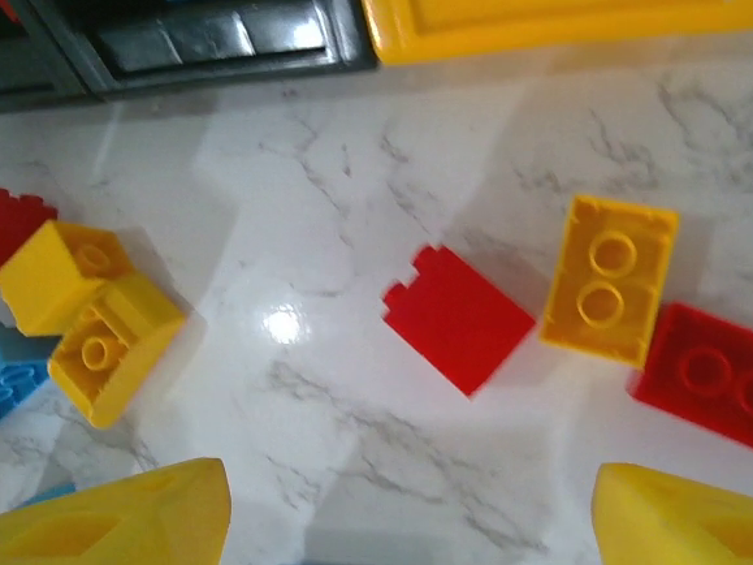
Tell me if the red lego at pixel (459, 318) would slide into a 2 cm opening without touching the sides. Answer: no
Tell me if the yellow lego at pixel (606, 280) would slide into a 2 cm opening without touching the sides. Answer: no
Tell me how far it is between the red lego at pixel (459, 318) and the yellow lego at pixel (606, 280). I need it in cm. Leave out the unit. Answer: 4.7
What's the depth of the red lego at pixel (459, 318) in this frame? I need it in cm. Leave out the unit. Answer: 16.0
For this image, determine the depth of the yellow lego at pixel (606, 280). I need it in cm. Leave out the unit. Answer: 15.9
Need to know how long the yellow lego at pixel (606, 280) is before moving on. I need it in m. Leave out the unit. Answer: 0.047
